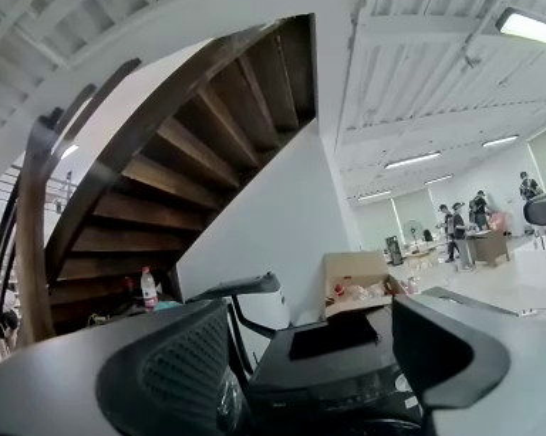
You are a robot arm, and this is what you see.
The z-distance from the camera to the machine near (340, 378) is 21.3 in.
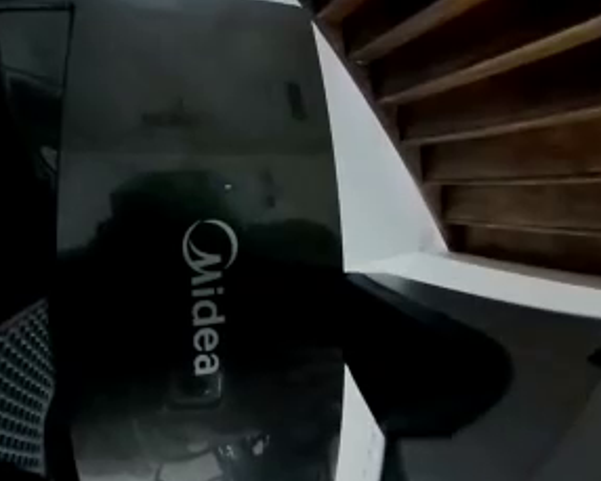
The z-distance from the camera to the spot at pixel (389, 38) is 48.7 in.
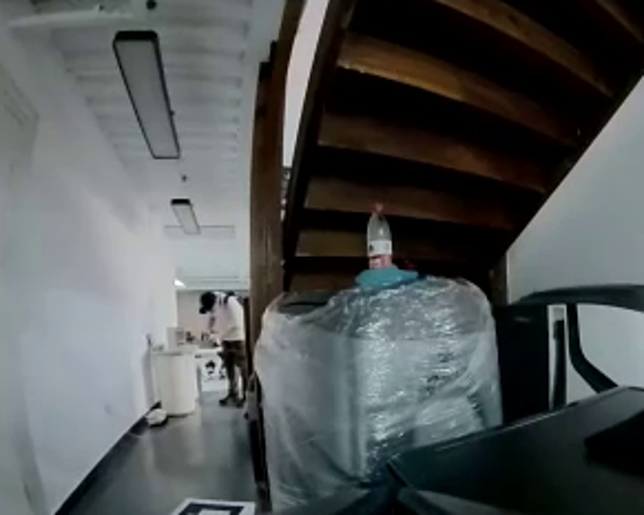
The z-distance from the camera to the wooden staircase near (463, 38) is 39.0 in.
